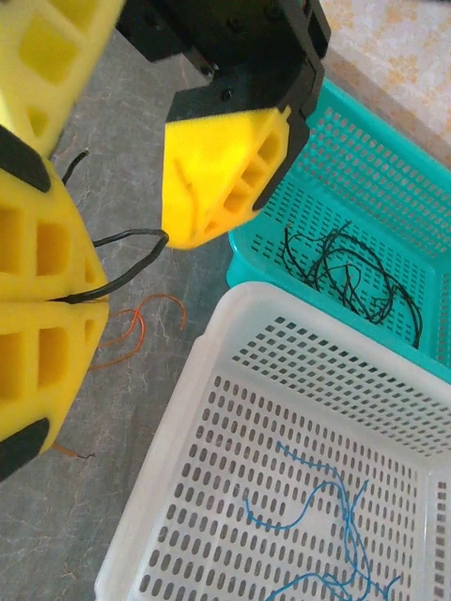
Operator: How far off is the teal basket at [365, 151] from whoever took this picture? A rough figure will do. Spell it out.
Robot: Four hundred twenty-six millimetres
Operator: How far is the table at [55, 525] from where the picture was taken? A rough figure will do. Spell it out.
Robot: Two hundred fifty-eight millimetres
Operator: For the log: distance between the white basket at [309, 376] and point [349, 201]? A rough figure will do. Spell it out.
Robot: Two hundred sixty-two millimetres
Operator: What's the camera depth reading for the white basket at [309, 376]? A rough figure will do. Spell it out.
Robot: Three hundred thirty-one millimetres
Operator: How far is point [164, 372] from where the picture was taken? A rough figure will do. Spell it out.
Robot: Three hundred twenty-five millimetres
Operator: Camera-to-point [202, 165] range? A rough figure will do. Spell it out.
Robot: One hundred forty-two millimetres
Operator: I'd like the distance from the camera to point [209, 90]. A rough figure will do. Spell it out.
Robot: One hundred fifty-one millimetres
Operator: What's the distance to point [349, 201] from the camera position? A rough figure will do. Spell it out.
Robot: Four hundred seventy-nine millimetres
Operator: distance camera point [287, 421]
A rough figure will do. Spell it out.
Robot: Three hundred forty-nine millimetres
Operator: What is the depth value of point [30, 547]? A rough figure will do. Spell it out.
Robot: Two hundred forty-eight millimetres
